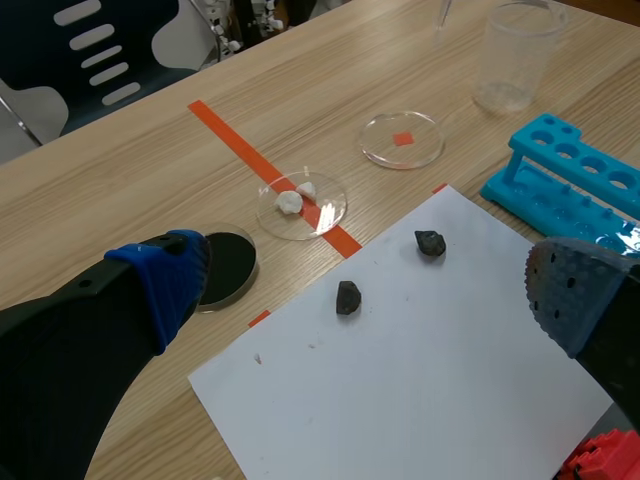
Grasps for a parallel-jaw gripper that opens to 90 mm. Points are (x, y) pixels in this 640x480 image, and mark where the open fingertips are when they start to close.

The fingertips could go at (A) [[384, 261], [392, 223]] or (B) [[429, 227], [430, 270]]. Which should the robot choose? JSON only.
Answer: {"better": "B", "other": "misses"}

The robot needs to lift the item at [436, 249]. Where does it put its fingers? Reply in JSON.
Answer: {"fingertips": [[419, 271], [435, 226]]}

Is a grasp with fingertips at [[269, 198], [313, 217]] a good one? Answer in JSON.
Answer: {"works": true}

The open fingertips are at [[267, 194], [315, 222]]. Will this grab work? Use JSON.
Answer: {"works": true}

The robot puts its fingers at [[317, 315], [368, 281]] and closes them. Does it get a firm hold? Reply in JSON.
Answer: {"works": true}

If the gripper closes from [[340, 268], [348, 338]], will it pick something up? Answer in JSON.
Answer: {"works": true}

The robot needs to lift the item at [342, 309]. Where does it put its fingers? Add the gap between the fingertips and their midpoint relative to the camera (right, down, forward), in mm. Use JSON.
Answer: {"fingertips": [[324, 300], [373, 302]], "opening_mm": 41, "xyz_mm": [21, 46, 335]}

